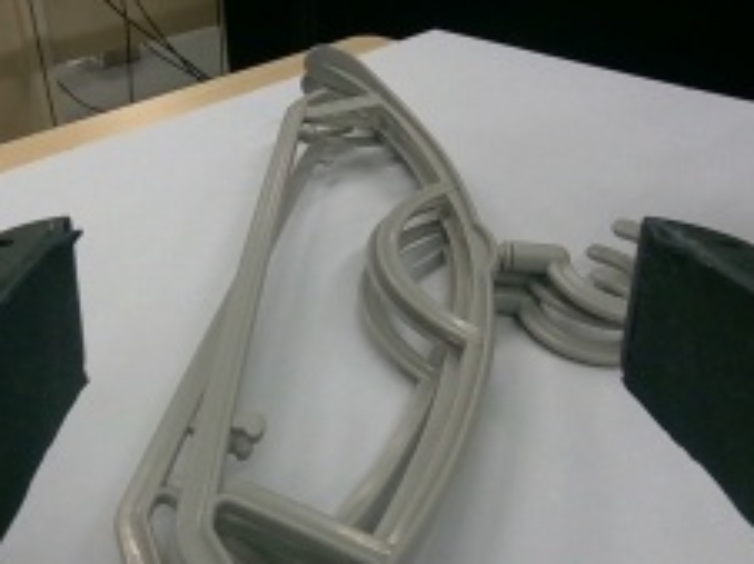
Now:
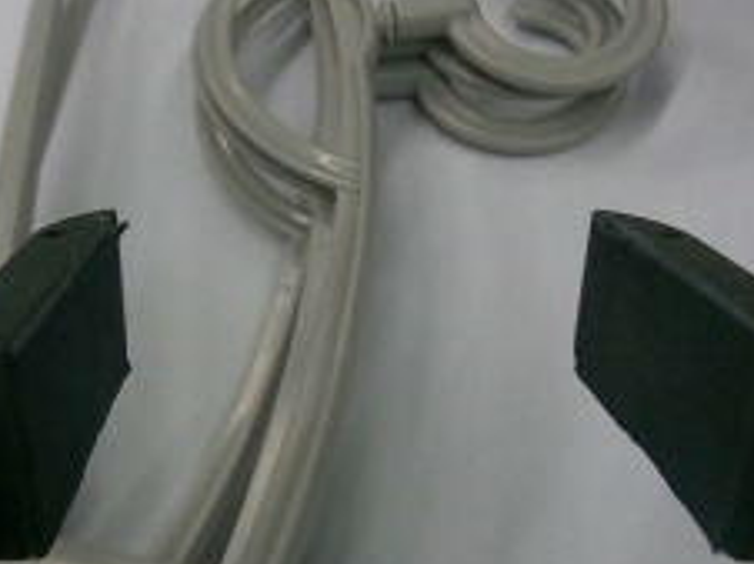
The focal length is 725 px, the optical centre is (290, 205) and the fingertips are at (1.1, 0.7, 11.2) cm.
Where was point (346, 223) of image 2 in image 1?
[471, 363]
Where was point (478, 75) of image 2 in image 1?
[565, 302]
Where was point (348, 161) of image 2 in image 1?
[475, 327]
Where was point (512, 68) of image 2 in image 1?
[590, 300]
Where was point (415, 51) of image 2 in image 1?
[521, 282]
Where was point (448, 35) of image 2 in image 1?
[547, 272]
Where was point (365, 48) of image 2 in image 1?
[490, 266]
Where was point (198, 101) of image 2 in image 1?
[365, 278]
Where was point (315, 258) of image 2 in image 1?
[443, 386]
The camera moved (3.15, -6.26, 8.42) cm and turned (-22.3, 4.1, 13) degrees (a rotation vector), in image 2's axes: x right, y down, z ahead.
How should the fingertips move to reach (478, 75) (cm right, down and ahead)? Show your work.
In image 1: (565, 302)
Lens distortion: small
Without the rotation = (565, 302) rotated by (22.3, -4.1, -13) degrees = (499, -42)
Shift in y = -42 - 75 = -117 px
Pixels from centre = -42 - 205 = -247 px
Depth = (focal length * move down - pixels from centre * move ahead) / shift = (725 * (-6.26) - (-247) * 8.42) / (-117) = (-4538.5 - (-2079.74)) / (-117) = -2458.76 / (-117) = 21.0 cm
Right of the camera = (x - centre x) * depth / focal length = (478 - 290) * 21.0 / 725 = 5.4 cm
Down from the camera = (y - centre y) * depth / focal length = (75 - 205) * 21.0 / 725 = -3.8 cm
From the fingertips = (right, down, depth) - fingertips = (5.4, -3.8, 21.0) - (1.1, 0.7, 11.2) = (4.3, -4.5, 9.8) cm
Between the fingers? no
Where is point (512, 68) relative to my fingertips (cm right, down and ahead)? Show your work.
In image 1: (590, 300)
Lens distortion: small
Without the rotation = (590, 300) rotated by (22.3, -4.1, -13) degrees = (523, -50)
Shift in y = -50 - 68 = -118 px
Pixels from centre = -50 - 205 = -255 px
Depth = (focal length * move down - pixels from centre * move ahead) / shift = (725 * (-6.26) - (-255) * 8.42) / (-118) = (-4538.5 - (-2147.1)) / (-118) = -2391.4 / (-118) = 20.3 cm
Right of the camera = (x - centre x) * depth / focal length = (512 - 290) * 20.3 / 725 = 6.2 cm
Down from the camera = (y - centre y) * depth / focal length = (68 - 205) * 20.3 / 725 = -3.8 cm
From the fingertips = (right, down, depth) - fingertips = (6.2, -3.8, 20.3) - (1.1, 0.7, 11.2) = (5.1, -4.5, 9.1) cm
Between the fingers? no
